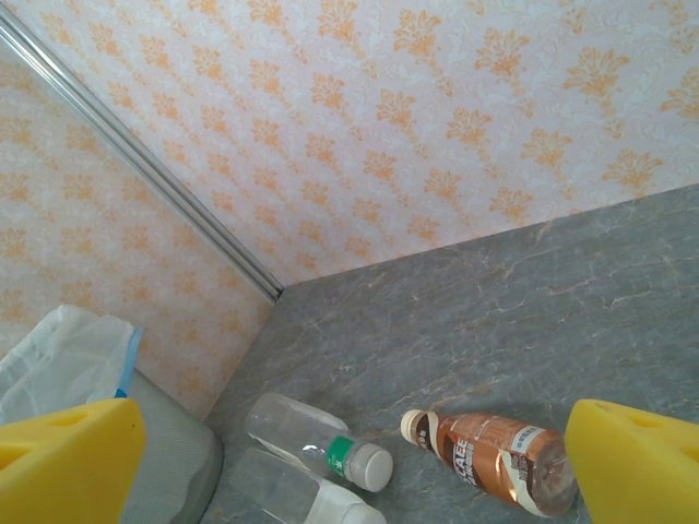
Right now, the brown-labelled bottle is 267 millimeters from the gripper tips.
